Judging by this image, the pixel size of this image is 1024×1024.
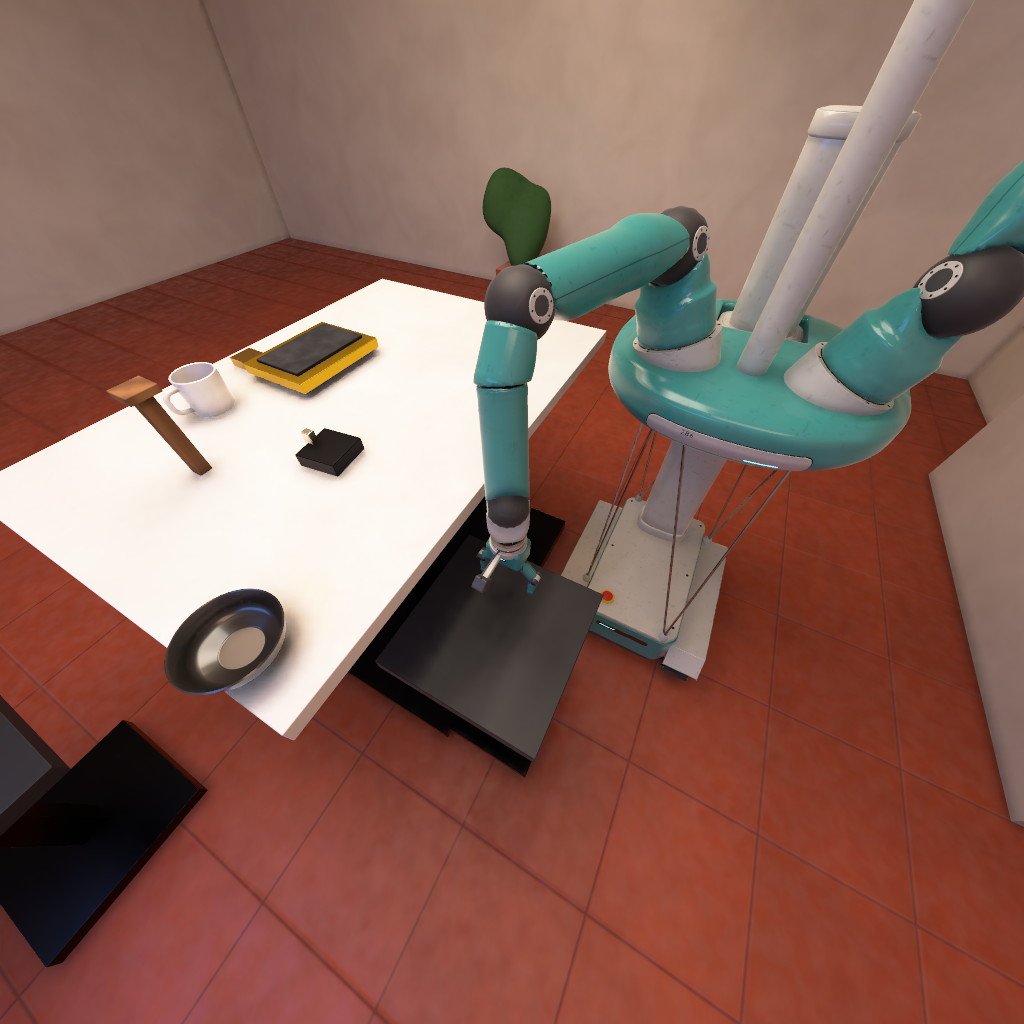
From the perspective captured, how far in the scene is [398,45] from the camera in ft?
8.606

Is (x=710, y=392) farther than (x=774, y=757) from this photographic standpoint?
No

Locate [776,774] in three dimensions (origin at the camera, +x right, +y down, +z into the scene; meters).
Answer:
(0.759, 0.753, 1.093)

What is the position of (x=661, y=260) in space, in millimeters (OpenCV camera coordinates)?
(221, -371, 563)

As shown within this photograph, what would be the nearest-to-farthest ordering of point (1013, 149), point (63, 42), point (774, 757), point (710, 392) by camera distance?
1. point (710, 392)
2. point (774, 757)
3. point (1013, 149)
4. point (63, 42)

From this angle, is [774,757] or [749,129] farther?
[749,129]

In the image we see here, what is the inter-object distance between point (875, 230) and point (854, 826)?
2948 millimetres

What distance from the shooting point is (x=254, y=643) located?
527mm

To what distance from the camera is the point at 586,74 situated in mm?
2295

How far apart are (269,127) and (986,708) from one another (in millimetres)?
5975

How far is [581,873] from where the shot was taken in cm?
96.0

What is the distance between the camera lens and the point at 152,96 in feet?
9.772

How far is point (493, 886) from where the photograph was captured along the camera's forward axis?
3.100 feet

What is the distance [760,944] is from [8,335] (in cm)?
515.5

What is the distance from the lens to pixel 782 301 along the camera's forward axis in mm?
598

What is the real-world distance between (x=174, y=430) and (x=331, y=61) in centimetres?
400.5

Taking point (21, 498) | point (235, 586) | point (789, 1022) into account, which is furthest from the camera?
point (789, 1022)

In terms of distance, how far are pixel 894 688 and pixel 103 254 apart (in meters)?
5.537

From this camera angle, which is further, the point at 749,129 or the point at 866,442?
the point at 749,129

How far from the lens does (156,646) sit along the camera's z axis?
1.323 meters

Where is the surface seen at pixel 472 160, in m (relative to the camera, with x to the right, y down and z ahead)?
(-0.299, -2.661, 2.884)

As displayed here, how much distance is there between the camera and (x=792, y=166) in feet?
7.087

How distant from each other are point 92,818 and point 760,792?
1.752 meters
